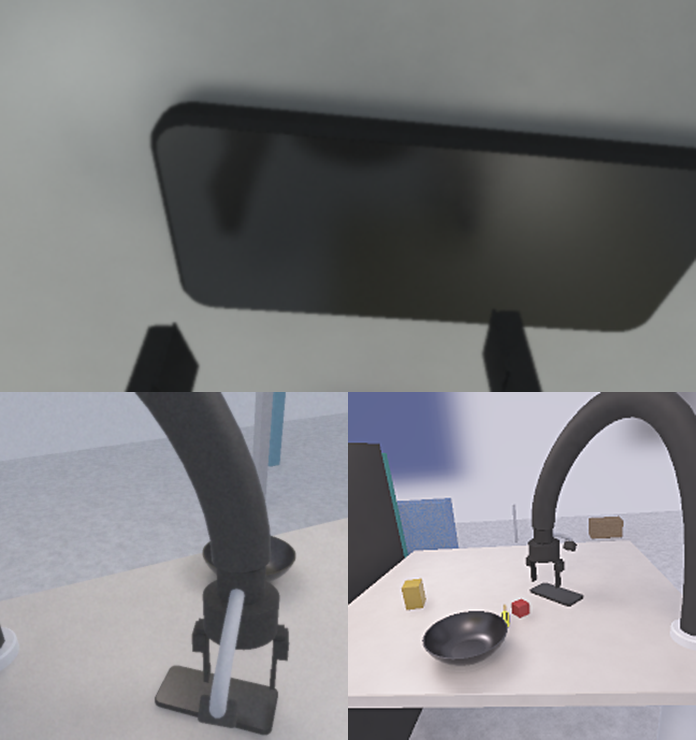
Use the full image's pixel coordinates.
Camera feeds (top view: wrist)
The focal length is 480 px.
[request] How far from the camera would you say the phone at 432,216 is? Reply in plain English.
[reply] Estimated at 0.120 m.
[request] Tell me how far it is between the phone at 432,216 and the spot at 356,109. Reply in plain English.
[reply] roughly 0.033 m
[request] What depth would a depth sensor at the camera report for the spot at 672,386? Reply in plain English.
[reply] 0.188 m from the camera.
